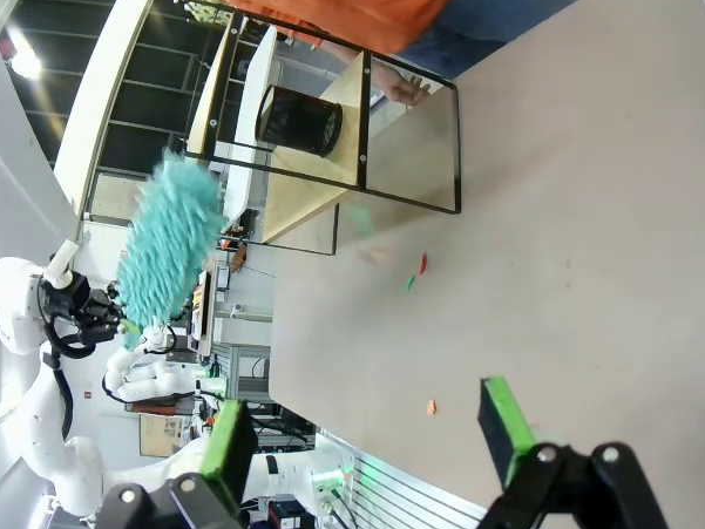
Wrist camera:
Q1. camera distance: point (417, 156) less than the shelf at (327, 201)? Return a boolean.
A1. False

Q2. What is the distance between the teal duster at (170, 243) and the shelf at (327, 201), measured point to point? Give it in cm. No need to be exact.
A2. Just about 21 cm.

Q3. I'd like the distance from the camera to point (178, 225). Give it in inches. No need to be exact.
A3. Around 19 in.

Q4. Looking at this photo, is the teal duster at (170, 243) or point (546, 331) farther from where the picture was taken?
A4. The teal duster at (170, 243), it's more distant.

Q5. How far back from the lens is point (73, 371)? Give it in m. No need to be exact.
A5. Point (73, 371) sits about 4.61 m away.

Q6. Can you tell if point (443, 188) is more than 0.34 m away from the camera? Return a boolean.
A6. True

